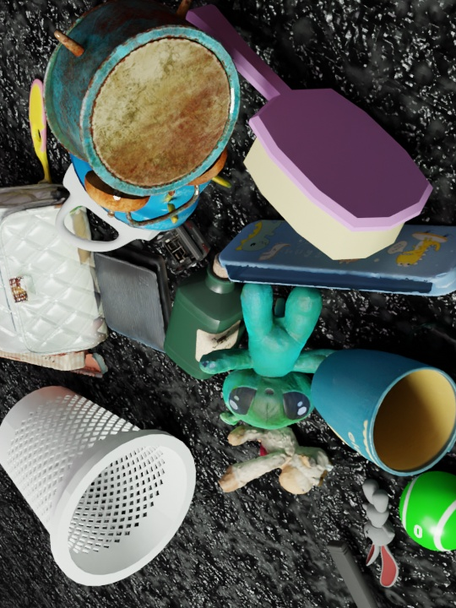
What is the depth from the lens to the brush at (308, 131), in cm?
54.6
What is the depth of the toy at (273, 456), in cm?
77.5
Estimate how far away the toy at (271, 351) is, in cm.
69.6
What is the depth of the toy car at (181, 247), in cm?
70.2
